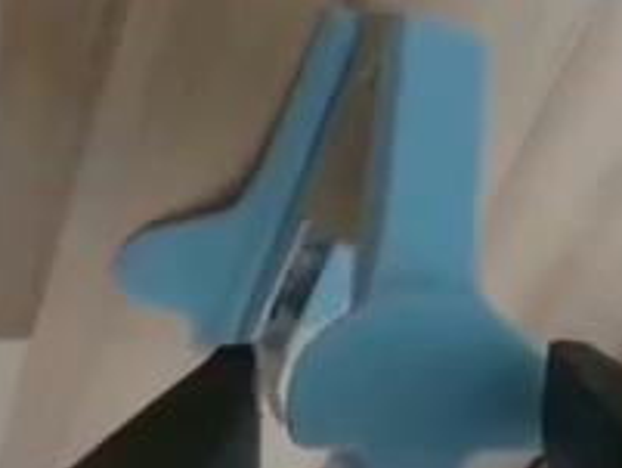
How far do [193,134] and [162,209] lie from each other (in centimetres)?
1.1

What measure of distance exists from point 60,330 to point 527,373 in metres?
0.06

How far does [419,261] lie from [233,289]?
0.137 feet

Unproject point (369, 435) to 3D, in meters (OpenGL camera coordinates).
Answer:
(0.006, -0.021, -0.104)

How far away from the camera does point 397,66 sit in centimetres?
10.5

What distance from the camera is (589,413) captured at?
9.2 cm

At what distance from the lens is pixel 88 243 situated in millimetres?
127

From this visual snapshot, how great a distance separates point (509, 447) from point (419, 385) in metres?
0.01

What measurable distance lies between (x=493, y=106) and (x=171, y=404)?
0.07 m

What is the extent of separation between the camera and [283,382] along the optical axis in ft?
0.33

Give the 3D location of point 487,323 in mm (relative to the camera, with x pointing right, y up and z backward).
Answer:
(18, -9, -101)

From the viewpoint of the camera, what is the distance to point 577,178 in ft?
0.50

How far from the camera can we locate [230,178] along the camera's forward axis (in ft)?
0.42

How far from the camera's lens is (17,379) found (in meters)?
0.14

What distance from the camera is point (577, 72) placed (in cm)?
14.0

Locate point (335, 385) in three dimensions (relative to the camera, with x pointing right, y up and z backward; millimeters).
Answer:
(3, -15, -101)

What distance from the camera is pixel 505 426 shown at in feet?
0.35

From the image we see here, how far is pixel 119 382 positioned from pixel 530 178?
0.07 metres
